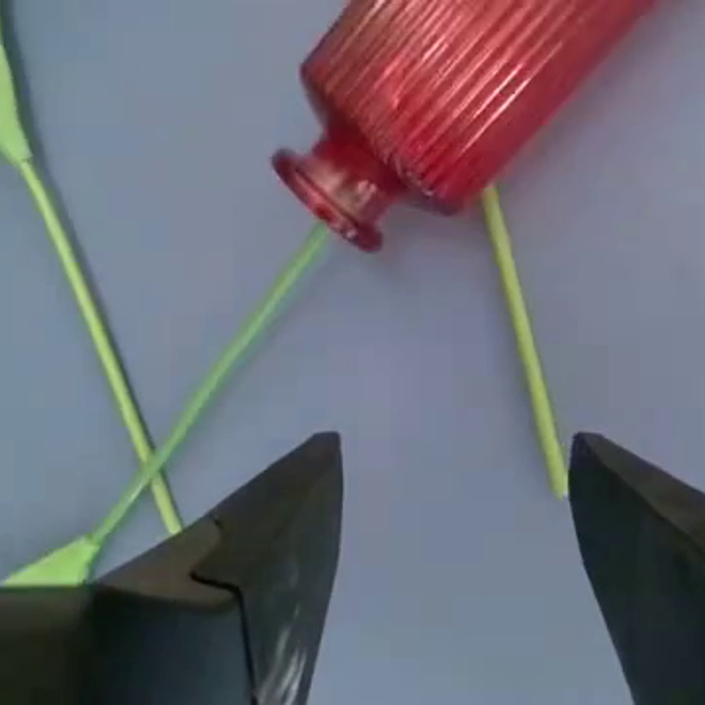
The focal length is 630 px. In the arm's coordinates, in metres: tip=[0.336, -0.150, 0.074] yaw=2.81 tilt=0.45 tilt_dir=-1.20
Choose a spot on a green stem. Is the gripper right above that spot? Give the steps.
Green stem: at (539, 398)
Going straight down, the gripper lands at: (512, 416)
Error right in the image ~ 0.008 m
Error up in the image ~ 0.005 m
Image right, in the arm's axes = (cos(yaw), sin(yaw)) = (cos(2.81), sin(2.81)) = (-0.946, 0.326)
Image up, in the arm's axes = (-sin(yaw), cos(yaw)) = (-0.326, -0.946)
Move = error right * image right + error up * image up = 0.008 * (-0.946, 0.326) + 0.005 * (-0.326, -0.946) = (-0.009, -0.002) m
New position = tip + move = (0.336, -0.150) + (-0.009, -0.002) = (0.327, -0.152) m
Length of the move = sqrt((-0.009)**2 + (-0.002)**2) = 0.009 m
Lined up (within 0.02 m)? 0.009 < 0.02, so yes
